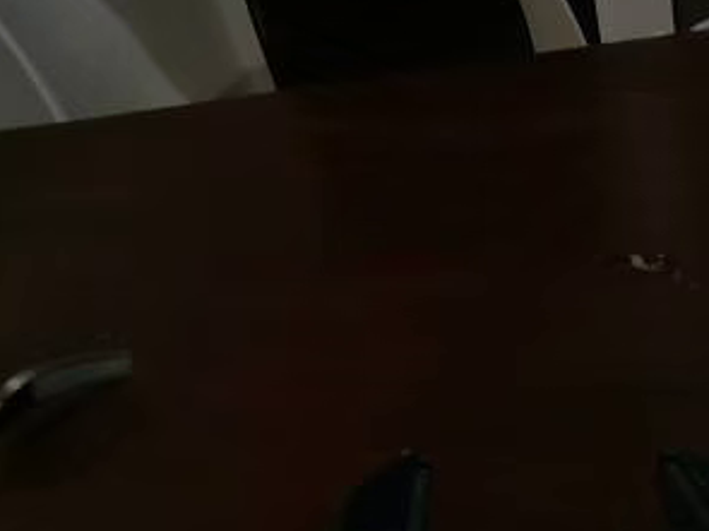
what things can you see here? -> a dark brown surface, a curved greyish object, a small pale bit, dark gripper tips, and some pale and black shapes at the top.
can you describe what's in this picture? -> it's a very dim view of a dark reddish-brown surface with a curved, shiny greyish object at the left, a small pale speck at the right, dark gripper tips along the bottom, and pale and black shapes beyond the top edge.
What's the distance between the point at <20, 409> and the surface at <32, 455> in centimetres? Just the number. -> 3.6
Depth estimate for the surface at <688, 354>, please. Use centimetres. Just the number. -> 28.1
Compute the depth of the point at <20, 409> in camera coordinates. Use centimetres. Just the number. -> 36.9
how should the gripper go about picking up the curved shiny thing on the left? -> move left, then close gently across its narrow side.
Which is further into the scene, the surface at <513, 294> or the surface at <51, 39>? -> surface at <51, 39>
